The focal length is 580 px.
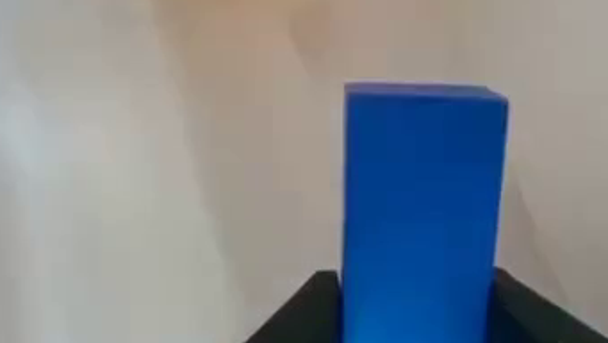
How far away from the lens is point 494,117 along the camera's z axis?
0.082 m

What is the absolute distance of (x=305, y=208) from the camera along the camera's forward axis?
0.181m

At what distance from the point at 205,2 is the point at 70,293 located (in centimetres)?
12.0

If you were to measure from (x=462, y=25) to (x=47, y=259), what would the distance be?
0.179m

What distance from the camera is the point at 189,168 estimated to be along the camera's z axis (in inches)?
8.07

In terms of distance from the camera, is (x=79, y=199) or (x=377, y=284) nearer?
(x=377, y=284)

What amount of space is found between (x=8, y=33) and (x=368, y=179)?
0.235 meters

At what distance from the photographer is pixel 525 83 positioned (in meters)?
0.153

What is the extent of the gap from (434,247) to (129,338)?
0.153m

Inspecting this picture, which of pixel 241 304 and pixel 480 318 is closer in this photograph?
pixel 480 318

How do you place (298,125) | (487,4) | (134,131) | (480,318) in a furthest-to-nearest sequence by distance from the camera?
(134,131)
(298,125)
(487,4)
(480,318)

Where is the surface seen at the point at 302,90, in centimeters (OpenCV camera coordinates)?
(0.0, -2.6, 18.8)

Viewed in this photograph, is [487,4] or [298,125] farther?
[298,125]

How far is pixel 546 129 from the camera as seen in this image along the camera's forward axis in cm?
14.8

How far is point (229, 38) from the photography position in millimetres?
204

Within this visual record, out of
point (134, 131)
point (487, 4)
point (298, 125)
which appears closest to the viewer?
point (487, 4)

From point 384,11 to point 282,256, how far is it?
3.24 inches

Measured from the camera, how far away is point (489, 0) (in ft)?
0.529

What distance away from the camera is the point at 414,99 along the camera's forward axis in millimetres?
83

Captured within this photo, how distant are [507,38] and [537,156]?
0.035 m

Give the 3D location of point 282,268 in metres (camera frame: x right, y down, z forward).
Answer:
(-0.006, 0.031, 0.182)

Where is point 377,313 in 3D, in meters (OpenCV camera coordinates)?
(0.012, 0.023, 0.090)

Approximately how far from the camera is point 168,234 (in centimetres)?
20.5
